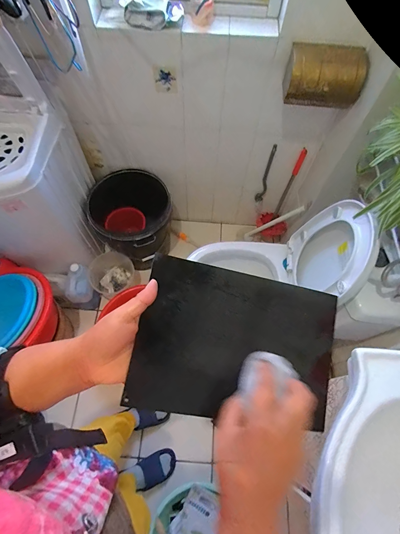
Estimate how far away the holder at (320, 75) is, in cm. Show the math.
Edge pixels: (284, 75), (367, 75)
True span ≈ 25.5 cm
Apparent span = 367 − 284 = 83 px
Focal length ≈ 290 px
Depth = focal length × true span ÷ apparent span = 290 × 25.5 ÷ 83 = 89.1 cm
